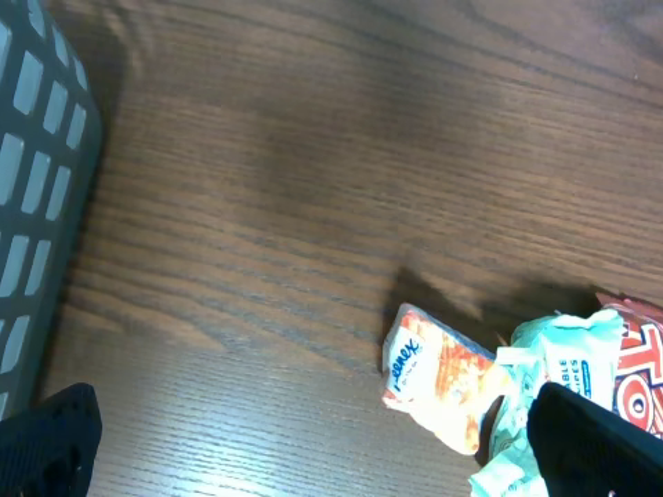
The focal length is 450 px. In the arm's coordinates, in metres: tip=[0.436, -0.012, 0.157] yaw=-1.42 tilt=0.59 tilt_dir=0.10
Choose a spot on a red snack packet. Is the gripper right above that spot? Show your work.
Red snack packet: at (645, 392)
Where the gripper would land: (300, 346)
Error right in the picture ≈ 0.186 m
Error up in the picture ≈ -0.022 m
Picture right, in the arm's axes = (cos(yaw), sin(yaw)) = (cos(-1.42), sin(-1.42)) = (0.150, -0.989)
Picture up, in the arm's axes = (-sin(yaw), cos(yaw)) = (0.989, 0.150)
Move = error right × picture right + error up × picture up = 0.186 × (0.150, -0.989) + (-0.022) × (0.989, 0.150) = (0.006, -0.187) m
Target = tip + move = (0.436, -0.012) + (0.006, -0.187) = (0.442, -0.199) m
Length of the move = √(0.006² + (-0.187)²) = 0.187 m
Lined up (within 0.02 m)? 0.187 ≥ 0.02, so no
